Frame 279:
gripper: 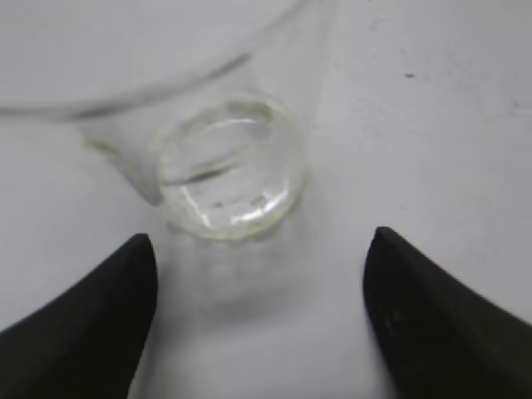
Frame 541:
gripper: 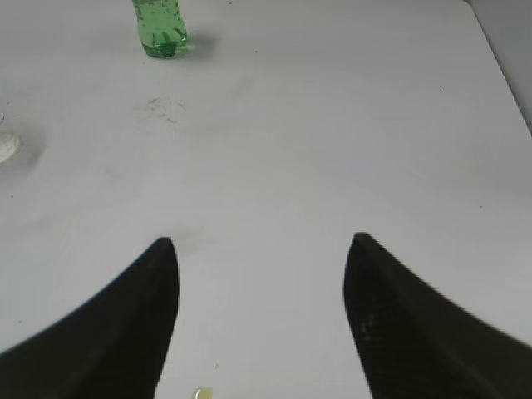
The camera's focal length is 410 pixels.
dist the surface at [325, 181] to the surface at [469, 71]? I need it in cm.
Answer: The surface at [325, 181] and the surface at [469, 71] are 26.3cm apart.
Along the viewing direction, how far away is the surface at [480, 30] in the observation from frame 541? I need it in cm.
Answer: The surface at [480, 30] in the observation from frame 541 appears at a camera distance of 57.5cm.
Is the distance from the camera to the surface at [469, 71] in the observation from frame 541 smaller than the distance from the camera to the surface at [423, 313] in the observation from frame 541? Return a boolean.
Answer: false
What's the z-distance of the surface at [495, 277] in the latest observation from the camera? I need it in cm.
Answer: The distance between the camera and the surface at [495, 277] in the latest observation comes out to 35.2cm.
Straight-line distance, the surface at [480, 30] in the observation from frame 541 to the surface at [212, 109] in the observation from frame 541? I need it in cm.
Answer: The segment joining the surface at [480, 30] in the observation from frame 541 and the surface at [212, 109] in the observation from frame 541 has a length of 39.5cm.
